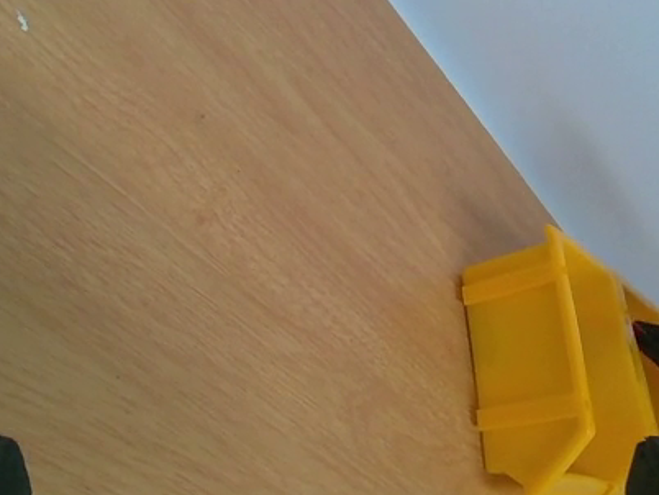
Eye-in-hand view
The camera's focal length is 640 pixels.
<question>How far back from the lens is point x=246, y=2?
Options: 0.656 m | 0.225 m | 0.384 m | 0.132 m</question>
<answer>0.384 m</answer>
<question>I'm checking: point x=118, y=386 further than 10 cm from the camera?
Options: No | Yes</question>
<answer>Yes</answer>
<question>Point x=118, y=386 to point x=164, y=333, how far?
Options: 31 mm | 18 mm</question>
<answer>31 mm</answer>
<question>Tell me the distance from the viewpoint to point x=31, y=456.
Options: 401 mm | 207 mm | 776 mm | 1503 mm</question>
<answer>207 mm</answer>
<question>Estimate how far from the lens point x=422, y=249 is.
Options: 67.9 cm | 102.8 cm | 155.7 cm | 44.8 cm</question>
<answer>44.8 cm</answer>
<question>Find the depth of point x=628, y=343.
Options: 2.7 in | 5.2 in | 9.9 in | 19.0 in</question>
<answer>19.0 in</answer>
